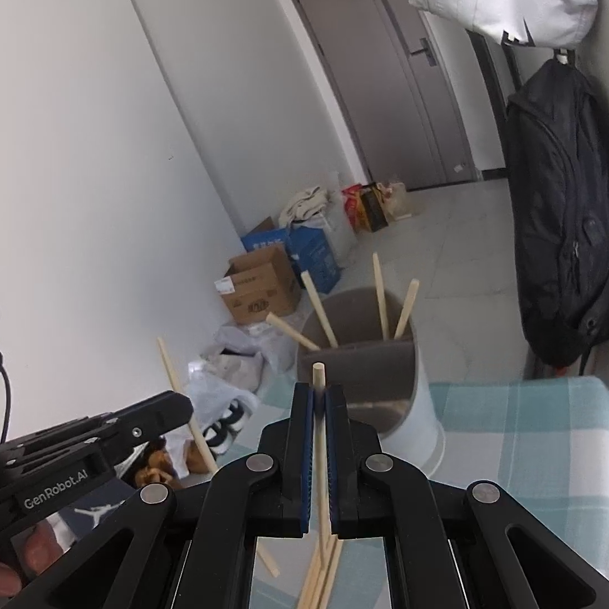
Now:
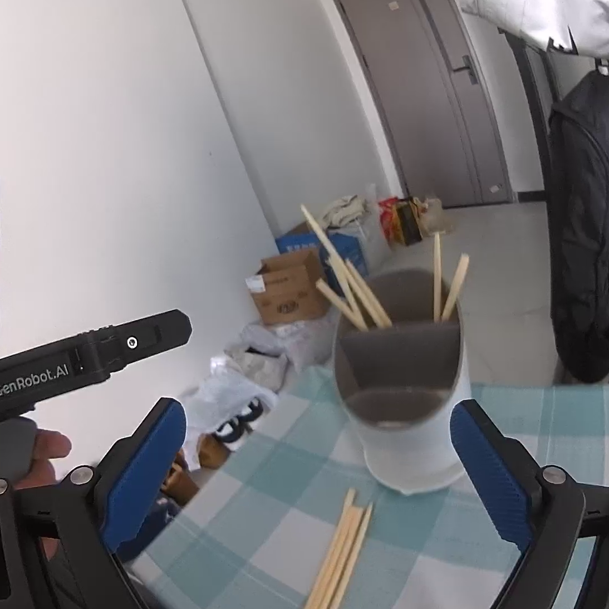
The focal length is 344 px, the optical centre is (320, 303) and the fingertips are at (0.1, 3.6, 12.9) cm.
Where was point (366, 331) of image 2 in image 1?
[322, 352]
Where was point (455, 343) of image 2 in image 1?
[410, 358]
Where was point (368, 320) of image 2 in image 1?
[324, 341]
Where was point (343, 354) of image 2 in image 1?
[305, 372]
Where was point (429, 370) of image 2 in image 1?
[387, 385]
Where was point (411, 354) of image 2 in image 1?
[367, 370]
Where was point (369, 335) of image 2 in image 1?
[327, 354]
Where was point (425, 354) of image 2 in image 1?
[382, 369]
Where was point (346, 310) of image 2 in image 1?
[300, 337]
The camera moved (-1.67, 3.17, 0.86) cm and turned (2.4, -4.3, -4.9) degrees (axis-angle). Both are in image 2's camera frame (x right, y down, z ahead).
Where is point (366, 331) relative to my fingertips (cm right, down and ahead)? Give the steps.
Same point in image 1: (322, 352)
Lens distortion: small
Without the rotation = (322, 352) rotated by (-2.4, 4.3, 4.9) degrees = (343, 368)
Disparity in y = 368 − 331 = 37 px
Pixels from centre = 368 − 303 = 65 px
Depth = (focal length × move down − pixels from centre × move ahead) / disparity = (344 × 3.17 − 65 × 0.86) / 37 = (1090.48 − 55.9) / 37 = 1034.58 / 37 = 28.0 cm
Right of the camera = (x − centre x) × depth / focal length = (366 − 320) × 28.0 / 344 = 3.7 cm
Down from the camera = (y − centre y) × depth / focal length = (331 − 303) × 28.0 / 344 = 2.3 cm
From the fingertips = (right, down, depth) − fingertips = (3.7, 2.3, 28.0) − (0.1, 3.6, 12.9) = (3.6, -1.3, 15.1) cm
Between the fingers? no
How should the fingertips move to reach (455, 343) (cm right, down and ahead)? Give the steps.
Same point in image 1: (410, 358)
Lens distortion: small
Without the rotation = (410, 358) rotated by (-2.4, 4.3, 4.9) degrees = (433, 383)
Disparity in y = 383 − 343 = 40 px
Pixels from centre = 383 − 303 = 80 px
Depth = (focal length × move down − pixels from centre × move ahead) / disparity = (344 × 3.17 − 80 × 0.86) / 40 = (1090.48 − 68.8) / 40 = 1021.68 / 40 = 25.5 cm
Right of the camera ≈ 10.7 cm
Down from the camera ≈ 3.2 cm
From the fingertips = (right, down, depth) − fingertips = (10.7, 3.2, 25.5) − (0.1, 3.6, 12.9) = (10.6, -0.4, 12.6) cm
Between the fingers? no
